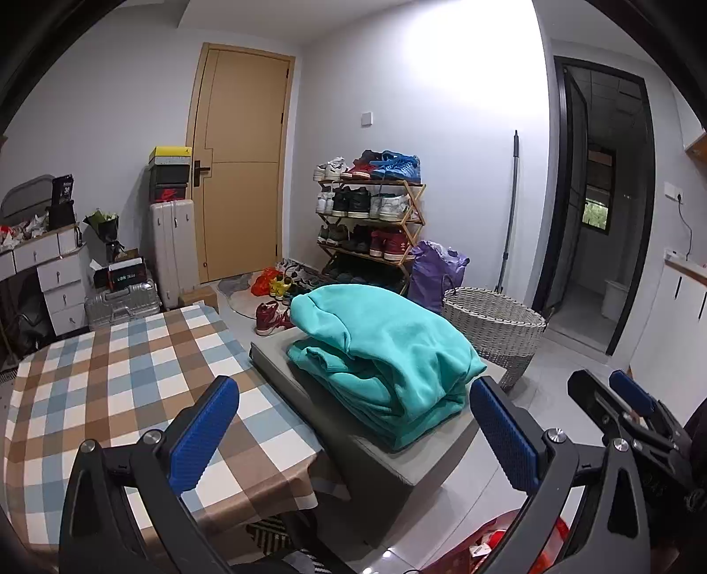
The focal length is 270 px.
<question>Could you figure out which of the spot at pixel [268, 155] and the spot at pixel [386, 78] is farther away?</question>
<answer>the spot at pixel [268, 155]</answer>
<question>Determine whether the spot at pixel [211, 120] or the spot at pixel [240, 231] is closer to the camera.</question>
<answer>the spot at pixel [211, 120]</answer>
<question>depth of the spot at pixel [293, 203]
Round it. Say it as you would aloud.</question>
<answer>two hundred forty centimetres</answer>
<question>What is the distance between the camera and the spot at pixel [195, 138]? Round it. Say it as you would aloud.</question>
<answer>one hundred fifty-nine centimetres</answer>
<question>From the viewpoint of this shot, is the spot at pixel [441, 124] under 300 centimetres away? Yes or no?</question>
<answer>yes</answer>
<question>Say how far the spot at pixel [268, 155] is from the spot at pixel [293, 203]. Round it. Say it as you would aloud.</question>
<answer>fifty-three centimetres</answer>
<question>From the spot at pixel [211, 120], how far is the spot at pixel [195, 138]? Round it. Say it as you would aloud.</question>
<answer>nineteen centimetres</answer>
